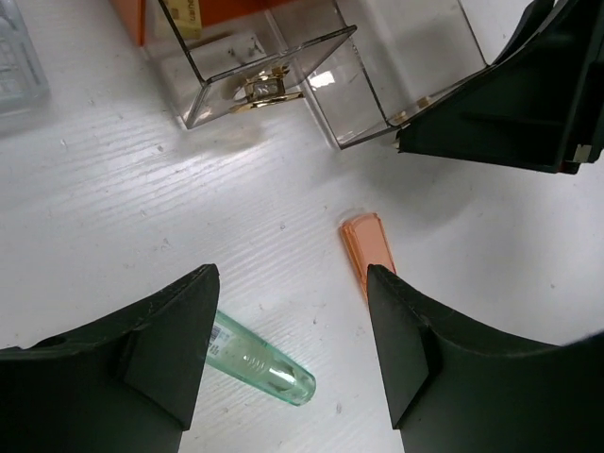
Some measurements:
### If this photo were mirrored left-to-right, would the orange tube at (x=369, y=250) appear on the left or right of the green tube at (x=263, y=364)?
Left.

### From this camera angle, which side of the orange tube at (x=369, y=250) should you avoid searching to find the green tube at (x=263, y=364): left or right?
Right.

